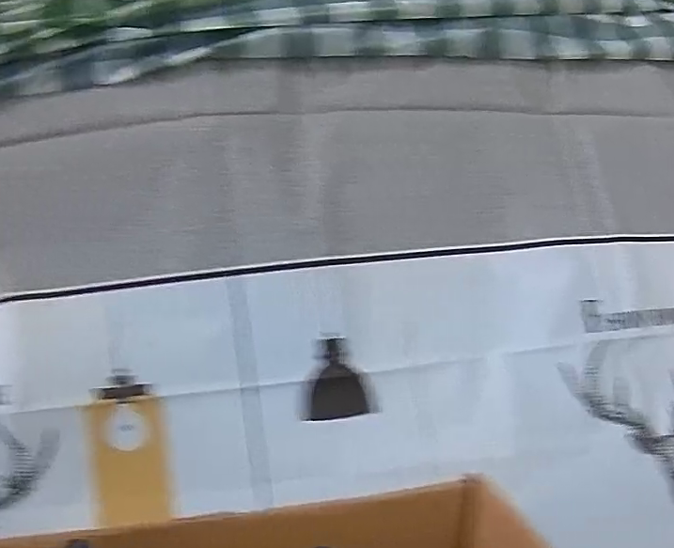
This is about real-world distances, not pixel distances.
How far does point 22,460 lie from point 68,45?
335mm

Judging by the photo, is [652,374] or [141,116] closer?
[141,116]

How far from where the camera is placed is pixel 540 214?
624mm

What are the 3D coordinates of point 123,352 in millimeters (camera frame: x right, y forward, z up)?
(-166, 529, -59)

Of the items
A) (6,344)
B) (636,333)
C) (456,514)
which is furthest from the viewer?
(636,333)

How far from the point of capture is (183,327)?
0.54m

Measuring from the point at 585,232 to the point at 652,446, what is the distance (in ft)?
0.66

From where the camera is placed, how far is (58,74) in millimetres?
521

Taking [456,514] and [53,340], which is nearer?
[456,514]

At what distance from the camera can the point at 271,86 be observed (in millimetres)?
575

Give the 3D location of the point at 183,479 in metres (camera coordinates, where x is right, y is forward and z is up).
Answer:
(-0.117, 0.517, -0.158)

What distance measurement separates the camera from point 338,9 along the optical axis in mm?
580

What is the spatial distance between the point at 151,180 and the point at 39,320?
0.14 m

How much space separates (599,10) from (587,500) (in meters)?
0.49

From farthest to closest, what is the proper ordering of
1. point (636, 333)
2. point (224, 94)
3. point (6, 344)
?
point (636, 333)
point (224, 94)
point (6, 344)

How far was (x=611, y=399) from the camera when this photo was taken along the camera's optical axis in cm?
59.1

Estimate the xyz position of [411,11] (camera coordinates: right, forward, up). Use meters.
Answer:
(0.073, 0.598, 0.234)

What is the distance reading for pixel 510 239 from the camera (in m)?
0.61

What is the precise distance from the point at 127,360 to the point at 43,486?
0.12 meters

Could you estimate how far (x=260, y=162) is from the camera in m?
0.57

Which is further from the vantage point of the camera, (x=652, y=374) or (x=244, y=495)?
(x=652, y=374)

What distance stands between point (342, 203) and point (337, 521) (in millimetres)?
299

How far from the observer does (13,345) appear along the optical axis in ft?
1.66
